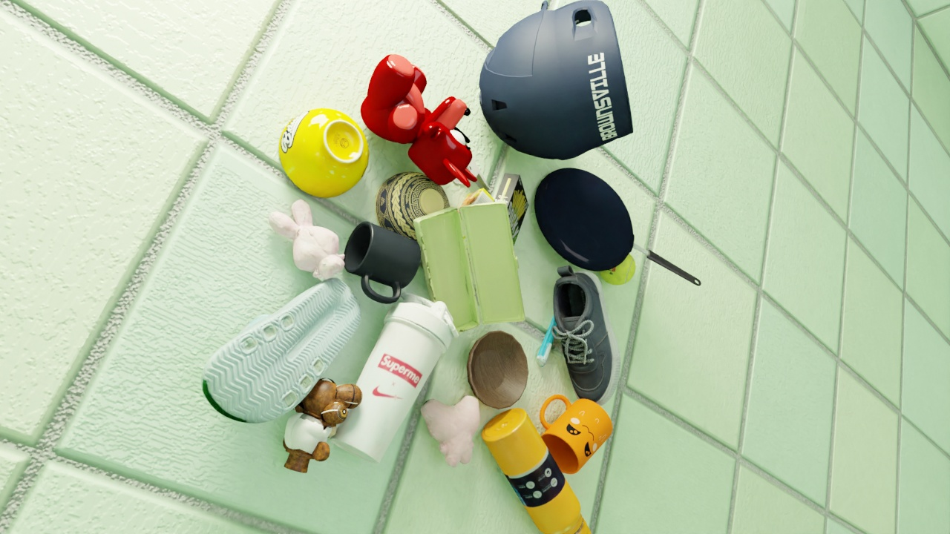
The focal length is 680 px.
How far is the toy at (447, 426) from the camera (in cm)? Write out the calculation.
Opposite edges: (465, 395), (465, 463)
True span ≈ 9.5 cm
Span in the image = 463 - 395 = 68 px
Depth = focal length × true span / span in the image = 680 × 9.5 / 68 = 95.0 cm
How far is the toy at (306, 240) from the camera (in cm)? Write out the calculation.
Opposite edges: (292, 203), (337, 276)
True span ≈ 10.9 cm
Span in the image = √((337 - 292)² + (276 - 203)²) = 86 px
Depth = focal length × true span / span in the image = 680 × 10.9 / 86 = 86.2 cm
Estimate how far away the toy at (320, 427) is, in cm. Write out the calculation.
Opposite edges: (345, 383), (294, 471)
True span ≈ 12.0 cm
Span in the image = √((345 - 294)² + (471 - 383)²) = 102 px
Depth = focal length × true span / span in the image = 680 × 12.0 / 102 = 80.0 cm
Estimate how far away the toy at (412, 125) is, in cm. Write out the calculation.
Opposite edges: (368, 89), (476, 178)
True span ≈ 19.4 cm
Span in the image = √((476 - 368)² + (178 - 89)²) = 140 px
Depth = focal length × true span / span in the image = 680 × 19.4 / 140 = 94.2 cm
